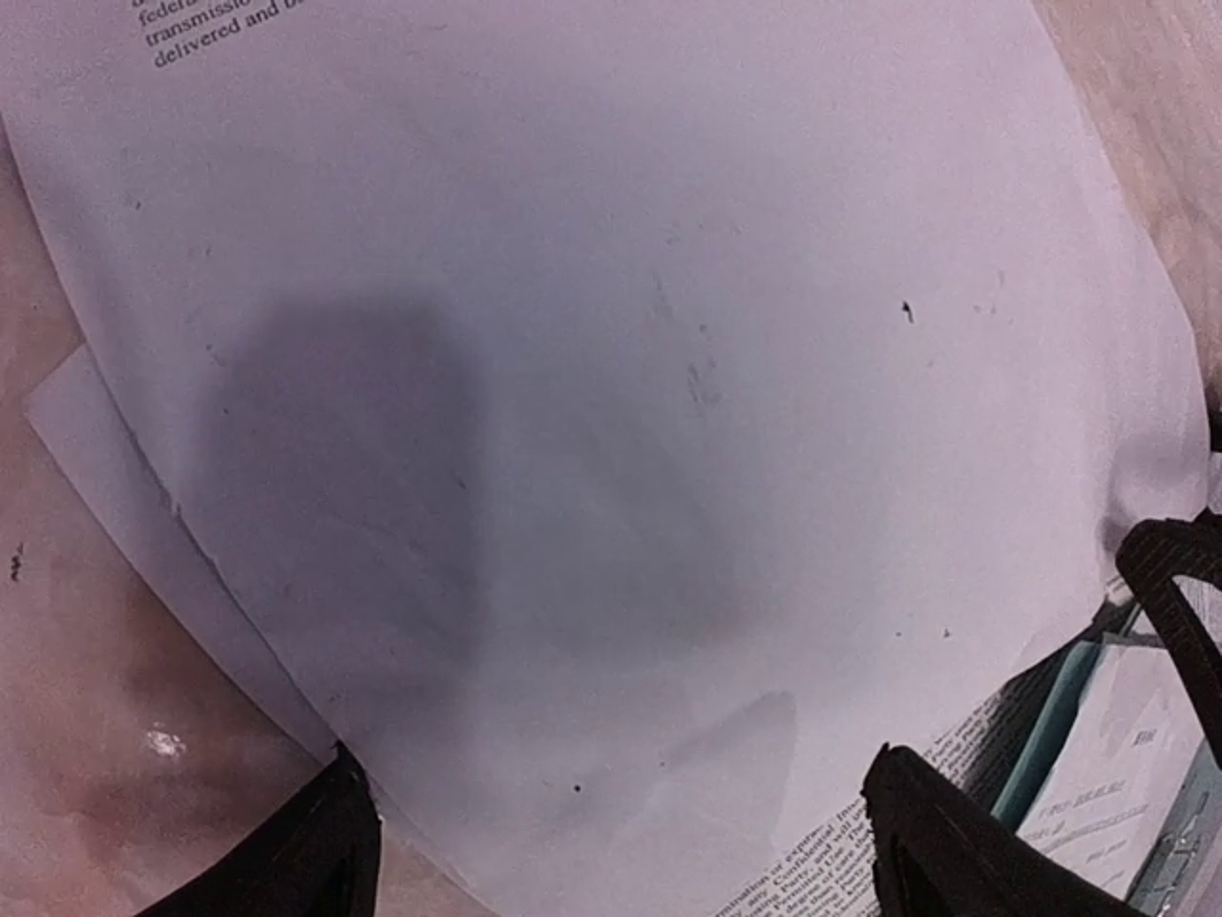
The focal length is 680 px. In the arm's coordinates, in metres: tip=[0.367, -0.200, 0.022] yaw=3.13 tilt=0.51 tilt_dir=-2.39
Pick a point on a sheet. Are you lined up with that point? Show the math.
Sheet: pixel (652, 396)
Going straight down, the gripper lands at: (586, 747)
Gap right in the picture: about 0.012 m
Gap up in the picture: about 0.059 m
Picture right, in the arm's axes = (cos(yaw), sin(yaw)) = (cos(3.13), sin(3.13)) = (-1.000, 0.012)
Picture up, in the arm's axes = (-sin(yaw), cos(yaw)) = (-0.012, -1.000)
Move = gap right * picture right + gap up * picture up = 0.012 * (-1.000, 0.012) + 0.059 * (-0.012, -1.000) = (-0.013, -0.059) m
New position = tip + move = (0.367, -0.200) + (-0.013, -0.059) = (0.354, -0.259) m
Length of the move = sqrt((-0.013)^2 + (-0.059)^2) = 0.060 m
Lined up (within 0.02 m)? 0.060 >= 0.02, so no
